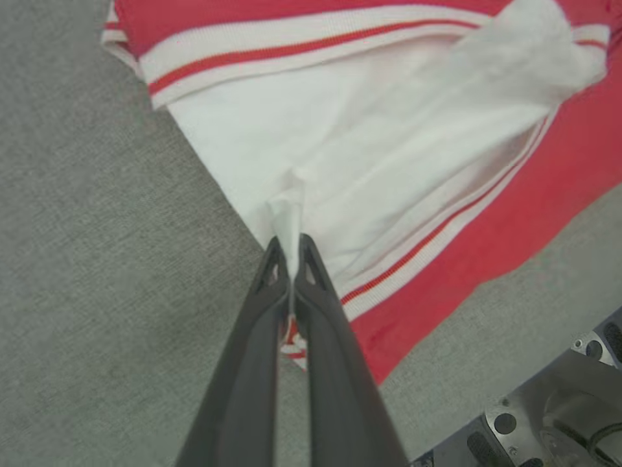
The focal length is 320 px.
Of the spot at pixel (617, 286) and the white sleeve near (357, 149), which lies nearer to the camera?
white sleeve near (357, 149)
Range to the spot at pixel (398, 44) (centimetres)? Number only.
13.0
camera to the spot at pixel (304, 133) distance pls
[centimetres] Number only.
12.7
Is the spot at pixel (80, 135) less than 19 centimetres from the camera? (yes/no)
yes
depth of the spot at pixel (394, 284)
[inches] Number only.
5.5
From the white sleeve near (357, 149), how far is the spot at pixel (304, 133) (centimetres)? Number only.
2.3
